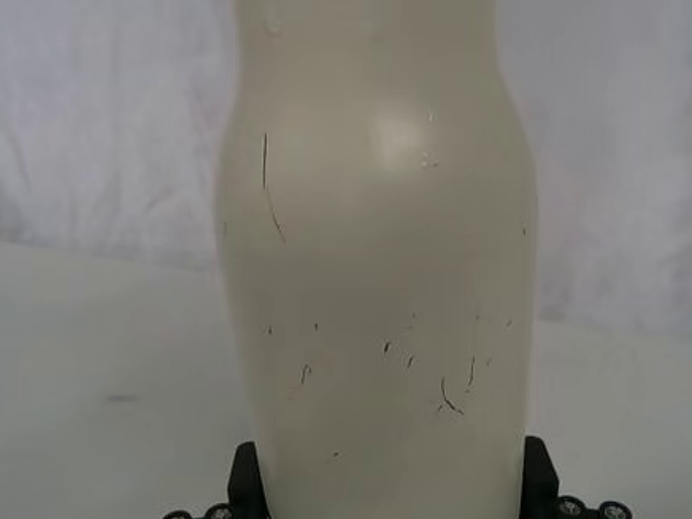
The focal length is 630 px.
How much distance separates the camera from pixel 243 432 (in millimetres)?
348

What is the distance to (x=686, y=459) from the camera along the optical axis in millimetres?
327

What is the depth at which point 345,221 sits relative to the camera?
0.349ft

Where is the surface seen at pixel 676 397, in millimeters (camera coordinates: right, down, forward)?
(204, 85, 377)

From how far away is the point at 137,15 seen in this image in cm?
52.5

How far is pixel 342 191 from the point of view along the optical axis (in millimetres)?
105

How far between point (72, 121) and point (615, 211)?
0.486m

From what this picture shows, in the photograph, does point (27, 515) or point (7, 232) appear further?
point (7, 232)

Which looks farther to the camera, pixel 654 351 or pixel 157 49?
pixel 157 49

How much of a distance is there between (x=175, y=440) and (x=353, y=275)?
0.267m

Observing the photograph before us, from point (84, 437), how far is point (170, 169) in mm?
296

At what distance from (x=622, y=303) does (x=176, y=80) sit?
0.410 m

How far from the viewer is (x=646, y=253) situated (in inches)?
17.98

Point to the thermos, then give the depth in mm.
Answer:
[380,311], 114 mm

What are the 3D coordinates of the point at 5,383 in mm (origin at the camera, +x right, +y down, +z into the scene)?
(-211, 77, 392)

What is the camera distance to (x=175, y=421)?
0.357 m

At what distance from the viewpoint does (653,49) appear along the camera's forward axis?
405mm

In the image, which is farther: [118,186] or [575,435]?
[118,186]
